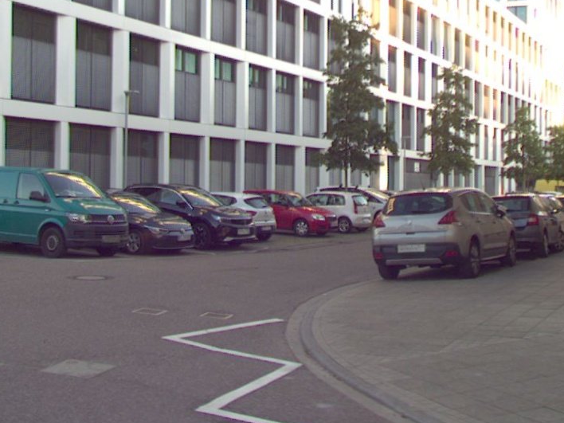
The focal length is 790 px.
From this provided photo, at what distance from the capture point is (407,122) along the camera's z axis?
5278cm

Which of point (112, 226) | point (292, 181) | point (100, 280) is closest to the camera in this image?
point (100, 280)

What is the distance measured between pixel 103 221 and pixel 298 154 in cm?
2306

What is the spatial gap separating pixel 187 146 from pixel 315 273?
1686 cm

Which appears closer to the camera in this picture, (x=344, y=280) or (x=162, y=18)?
(x=344, y=280)

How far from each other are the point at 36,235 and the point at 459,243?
29.5 feet

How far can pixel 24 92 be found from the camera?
24199 mm

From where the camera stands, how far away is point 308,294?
495 inches

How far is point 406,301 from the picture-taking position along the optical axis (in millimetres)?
11282

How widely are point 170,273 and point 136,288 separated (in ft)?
6.34

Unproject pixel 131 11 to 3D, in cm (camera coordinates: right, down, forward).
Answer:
(-549, -710, 2845)

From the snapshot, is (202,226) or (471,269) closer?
(471,269)

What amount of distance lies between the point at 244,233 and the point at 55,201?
589cm

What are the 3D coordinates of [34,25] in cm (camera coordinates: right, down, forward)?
(-780, -571, 2449)

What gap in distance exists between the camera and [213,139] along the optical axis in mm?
33173

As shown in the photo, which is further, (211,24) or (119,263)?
(211,24)

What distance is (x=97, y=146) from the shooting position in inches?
1066

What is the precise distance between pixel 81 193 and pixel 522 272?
9647 mm

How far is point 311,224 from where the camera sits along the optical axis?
26.3 meters

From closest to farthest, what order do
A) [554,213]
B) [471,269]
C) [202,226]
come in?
[471,269] < [554,213] < [202,226]

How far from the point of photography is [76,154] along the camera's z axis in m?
26.3

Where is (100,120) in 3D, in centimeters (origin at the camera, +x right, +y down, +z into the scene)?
(-620, -303, 2680)

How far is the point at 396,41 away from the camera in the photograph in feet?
165
